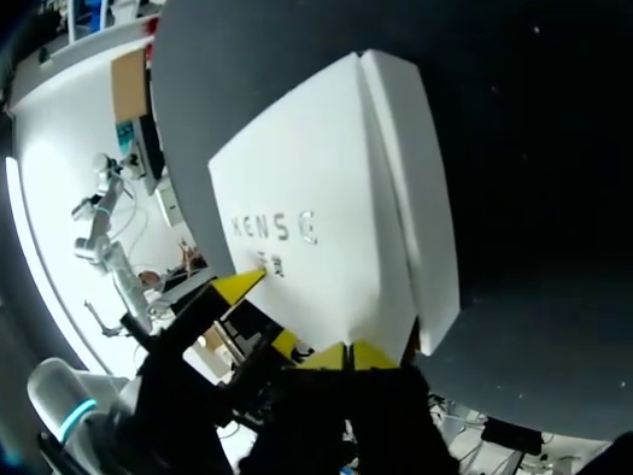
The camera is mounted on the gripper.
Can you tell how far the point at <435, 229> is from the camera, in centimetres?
10 cm
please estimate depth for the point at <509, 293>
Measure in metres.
0.10 m
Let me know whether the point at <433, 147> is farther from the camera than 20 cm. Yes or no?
No
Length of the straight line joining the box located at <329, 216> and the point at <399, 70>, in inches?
3 in
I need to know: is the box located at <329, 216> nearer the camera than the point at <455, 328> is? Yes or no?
Yes
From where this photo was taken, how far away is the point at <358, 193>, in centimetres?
9 cm
